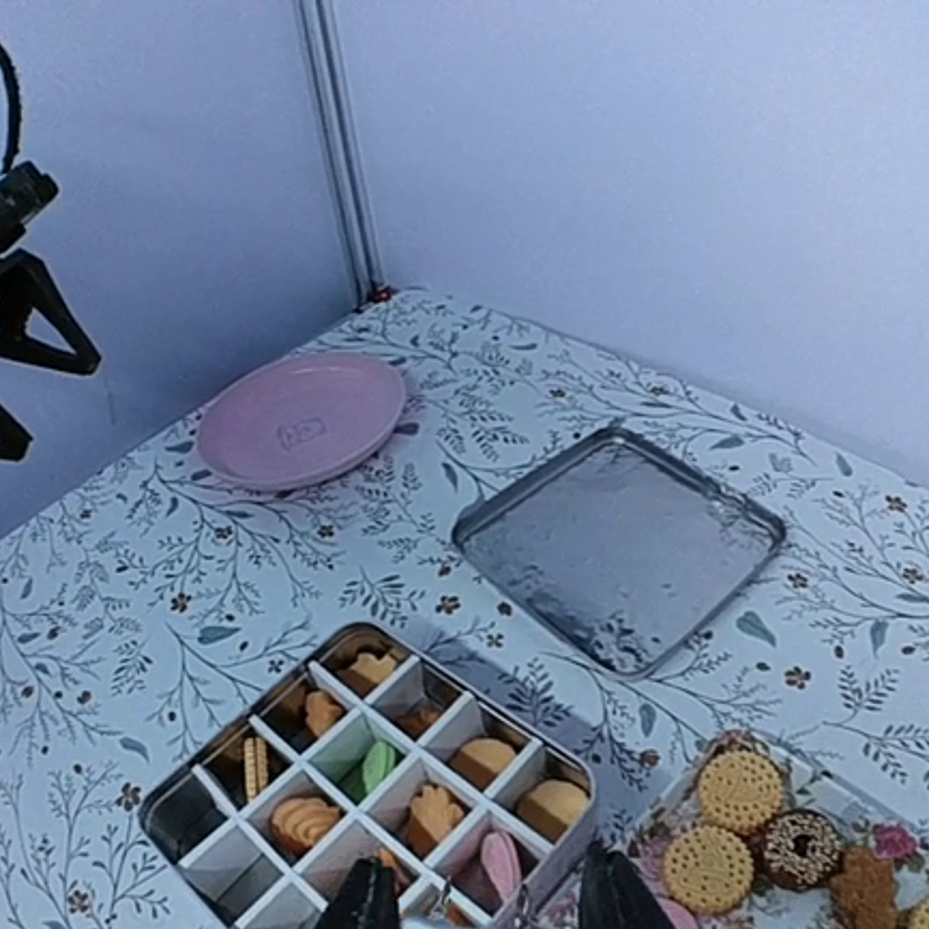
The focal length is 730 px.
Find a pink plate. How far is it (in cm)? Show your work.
Position in the image: (303, 417)
Opposite edges: (204, 460), (401, 381)
Span in the image = √((401 − 204)² + (460 − 381)²) = 212 px
Real span ≈ 19.5 cm
Depth = focal length × real span ÷ span in the image = 730 × 19.5 ÷ 212 = 67.1 cm
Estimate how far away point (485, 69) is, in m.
0.60
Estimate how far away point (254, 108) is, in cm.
68.0
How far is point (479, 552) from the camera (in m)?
0.53
